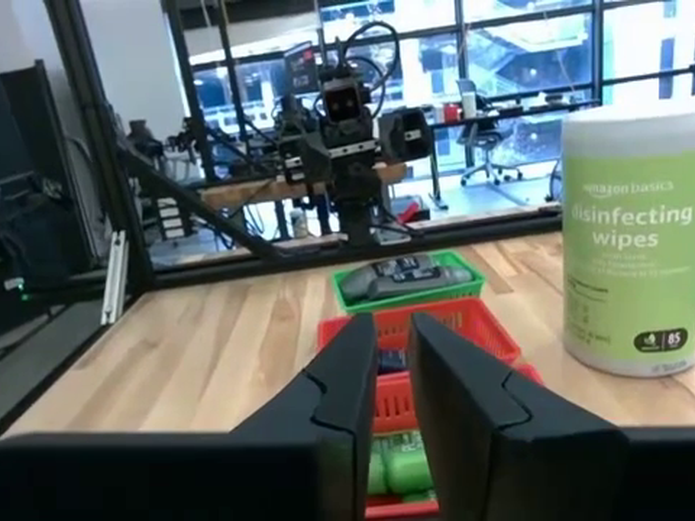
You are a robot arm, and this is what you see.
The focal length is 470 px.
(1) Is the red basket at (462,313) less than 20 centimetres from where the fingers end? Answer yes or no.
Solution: No.
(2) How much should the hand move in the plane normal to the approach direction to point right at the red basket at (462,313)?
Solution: 9.1 centimetres right and 14.9 centimetres down.
